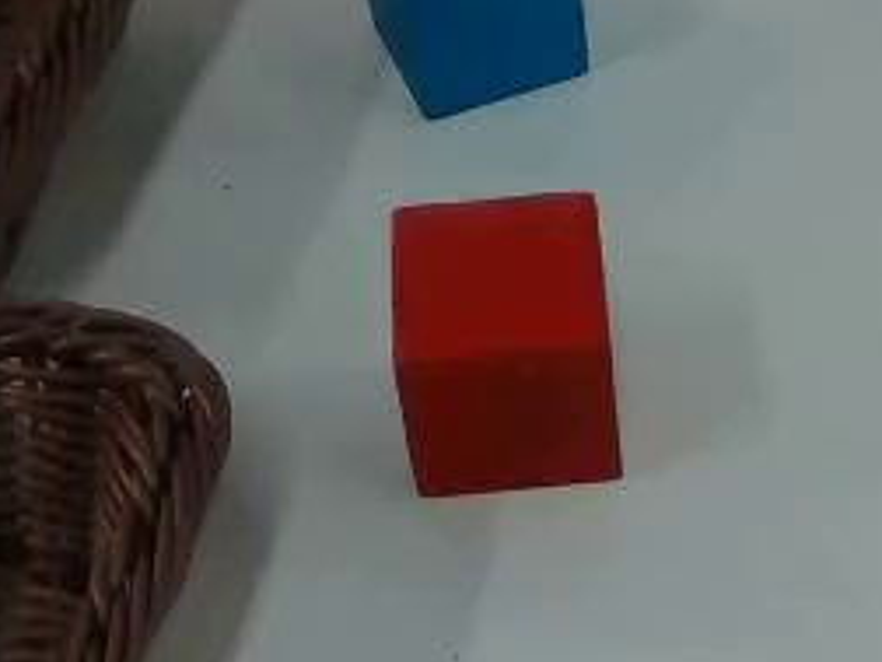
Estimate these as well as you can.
gripper aperture needed for the red cube seen at (498, 281) in m? 0.05m
How far is the red cube seen at (498, 281) from where the picture was taken in m? 0.47m
Guess the length of the red cube seen at (498, 281). (in m) 0.07m
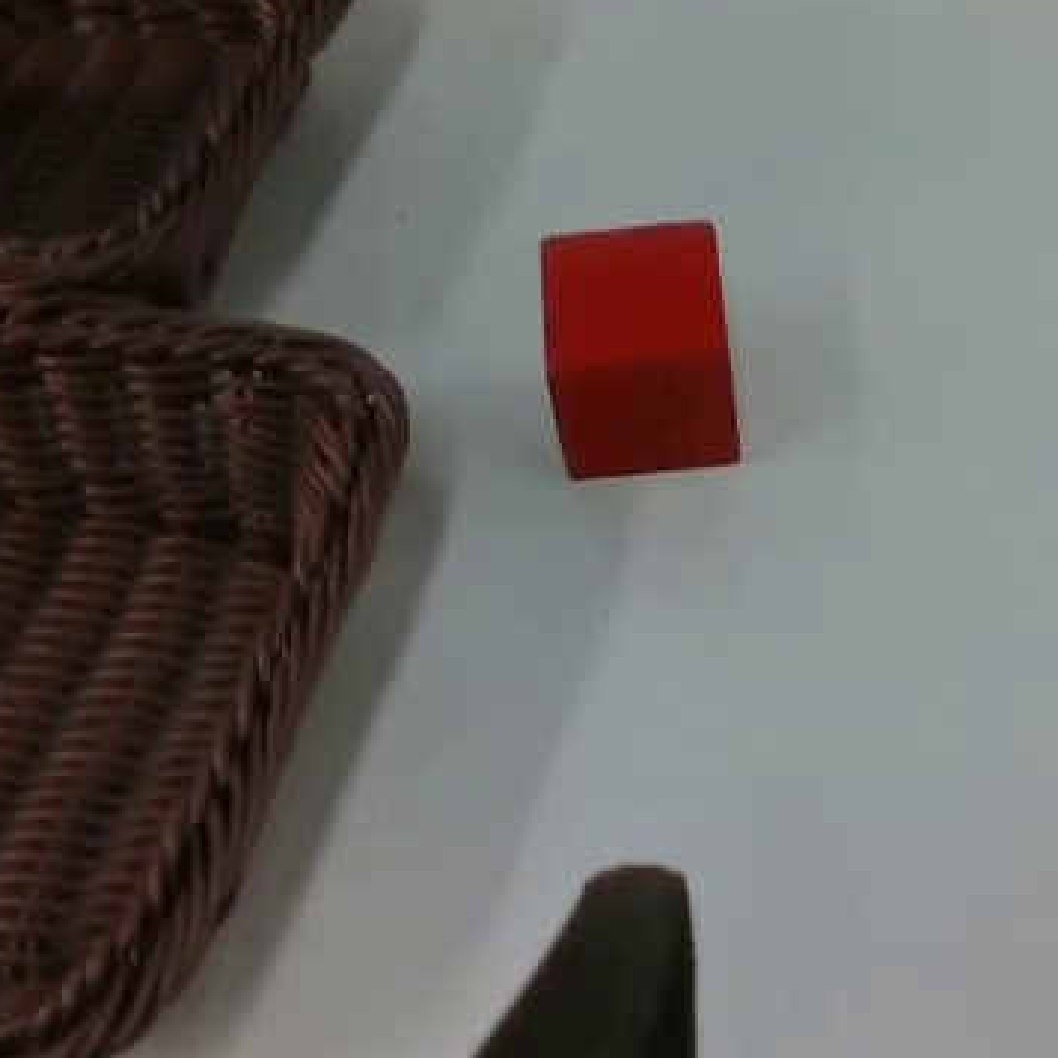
How far is the red cube seen at (640, 381) from where the picture was taken in m? 0.47m
